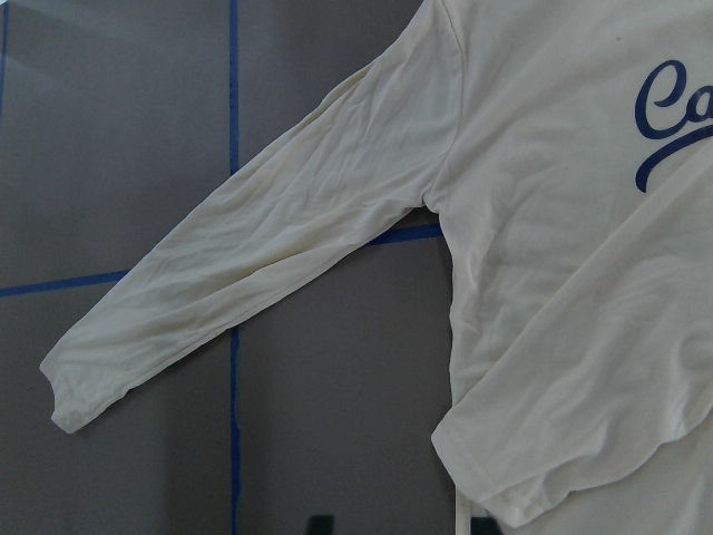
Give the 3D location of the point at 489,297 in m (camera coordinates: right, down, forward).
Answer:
(0.087, 0.021, 0.342)

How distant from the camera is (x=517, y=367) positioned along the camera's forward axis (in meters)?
0.323

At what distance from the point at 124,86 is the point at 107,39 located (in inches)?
2.86

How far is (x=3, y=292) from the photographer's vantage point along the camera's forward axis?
621 mm

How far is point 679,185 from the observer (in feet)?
0.963

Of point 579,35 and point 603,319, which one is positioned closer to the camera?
point 603,319

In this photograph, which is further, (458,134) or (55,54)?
(55,54)

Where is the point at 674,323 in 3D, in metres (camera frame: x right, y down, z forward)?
(0.174, 0.032, 0.283)

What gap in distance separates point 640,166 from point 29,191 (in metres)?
0.647

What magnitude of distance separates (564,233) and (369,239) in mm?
139

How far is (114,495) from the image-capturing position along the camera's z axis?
0.491 metres

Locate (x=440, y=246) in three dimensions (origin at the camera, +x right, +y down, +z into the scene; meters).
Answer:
(0.059, -0.014, 0.366)

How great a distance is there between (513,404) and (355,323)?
128 millimetres

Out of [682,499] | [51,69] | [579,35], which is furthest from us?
[51,69]

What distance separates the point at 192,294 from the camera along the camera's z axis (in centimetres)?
46.7

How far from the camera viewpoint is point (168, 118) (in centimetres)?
51.7

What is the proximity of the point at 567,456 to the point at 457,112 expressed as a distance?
23.8 cm

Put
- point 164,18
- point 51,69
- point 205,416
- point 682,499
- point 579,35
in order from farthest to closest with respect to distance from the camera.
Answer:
1. point 51,69
2. point 164,18
3. point 205,416
4. point 579,35
5. point 682,499

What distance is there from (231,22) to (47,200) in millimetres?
307

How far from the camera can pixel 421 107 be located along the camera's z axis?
0.385m

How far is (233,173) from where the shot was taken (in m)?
0.468

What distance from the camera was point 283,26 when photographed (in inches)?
18.10

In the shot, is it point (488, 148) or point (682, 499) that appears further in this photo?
point (488, 148)
